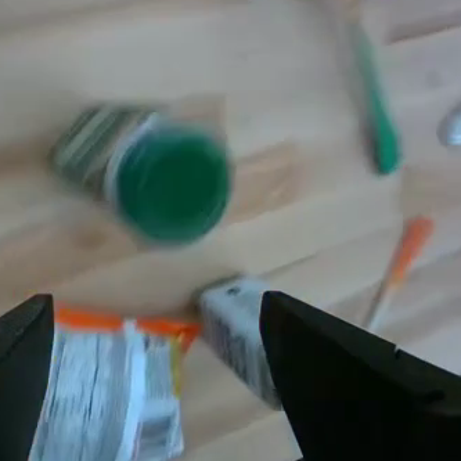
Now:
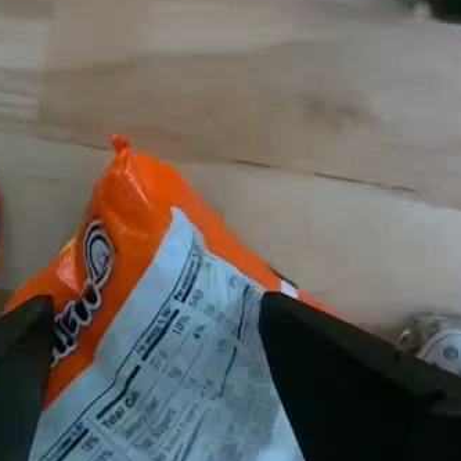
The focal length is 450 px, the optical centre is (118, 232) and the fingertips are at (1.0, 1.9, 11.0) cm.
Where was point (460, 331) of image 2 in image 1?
[210, 290]
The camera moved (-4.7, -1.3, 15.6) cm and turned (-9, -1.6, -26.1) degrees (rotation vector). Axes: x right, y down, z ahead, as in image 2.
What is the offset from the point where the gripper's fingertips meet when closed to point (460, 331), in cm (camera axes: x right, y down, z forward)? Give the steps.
Same point in image 1: (210, 290)
Lens distortion: small
Corrected for the turn = (210, 290) rotated by (9, 1.6, 26.1) degrees = (202, 258)
Parallax in x = 202 - 460 = -258 px
Pixels from centre = 202 - 118 = 84 px
Depth = (focal length · move right - pixels from centre · move ahead) / parallax = (450 · (-4.7) - 84 · 15.6) / (-258) = (-2115 - 1310.4) / (-258) = -3425.4 / (-258) = 13.3 cm
Right of the camera = (x - centre x) · depth / focal length = (460 - 118) · 13.3 / 450 = 10.1 cm
Down from the camera = (y - centre y) · depth / focal length = (331 - 232) · 13.3 / 450 = 2.9 cm
From the fingertips = (right, down, depth) - fingertips = (10.1, 2.9, 13.3) - (1.0, 1.9, 11.0) = (9.1, 1.0, 2.3) cm
Between the fingers? no
